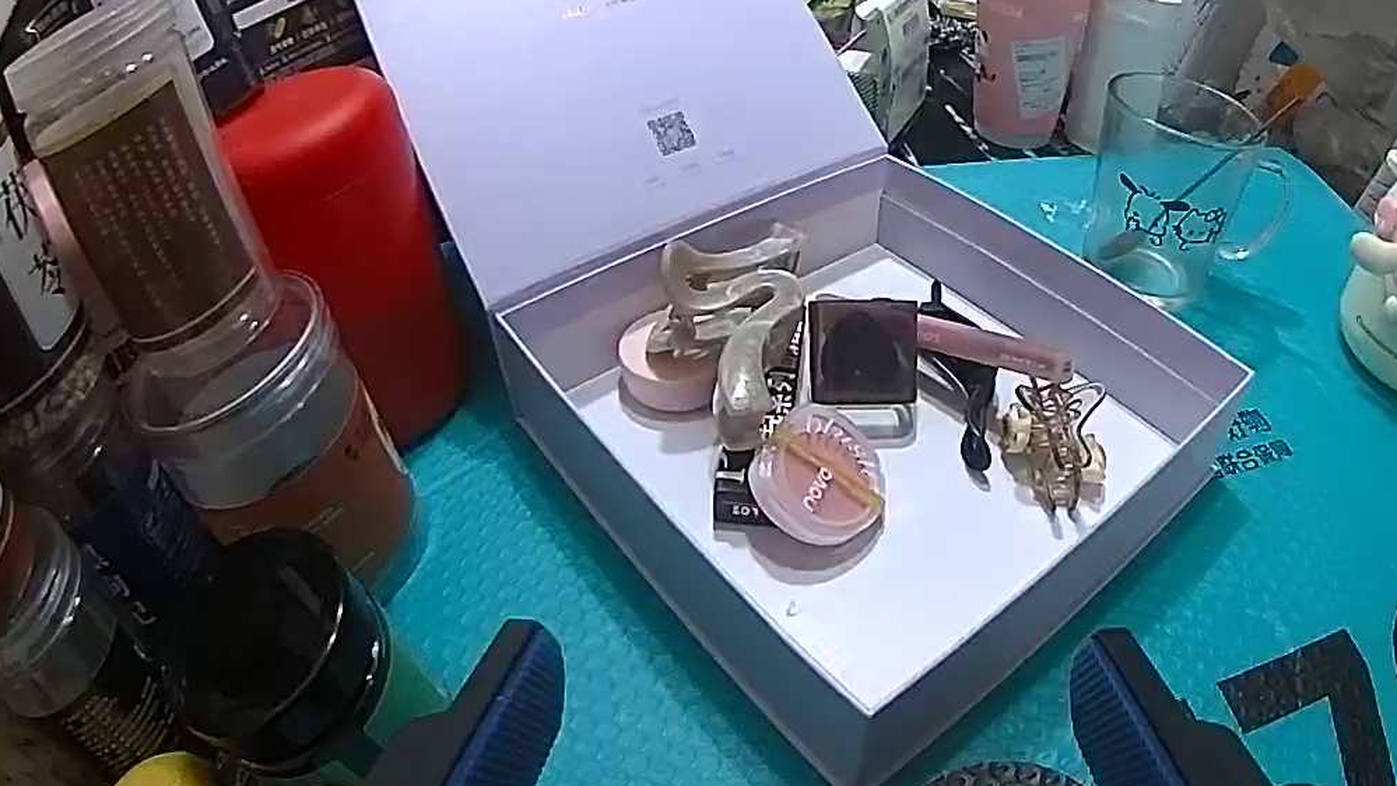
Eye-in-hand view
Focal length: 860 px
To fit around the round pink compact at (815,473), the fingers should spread 0.05 m.
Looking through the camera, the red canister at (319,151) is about 0.26 m away.
